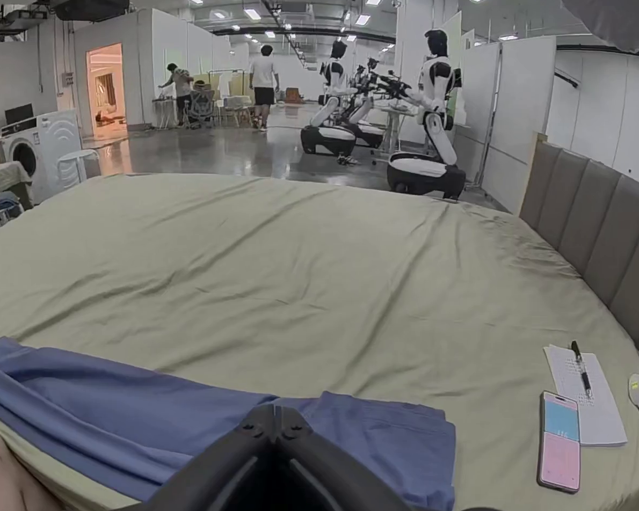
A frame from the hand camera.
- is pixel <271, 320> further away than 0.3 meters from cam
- yes
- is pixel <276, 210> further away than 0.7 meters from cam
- yes
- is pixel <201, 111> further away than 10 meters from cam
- no
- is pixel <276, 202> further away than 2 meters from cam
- no
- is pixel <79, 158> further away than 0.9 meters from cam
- yes
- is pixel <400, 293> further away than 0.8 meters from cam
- no
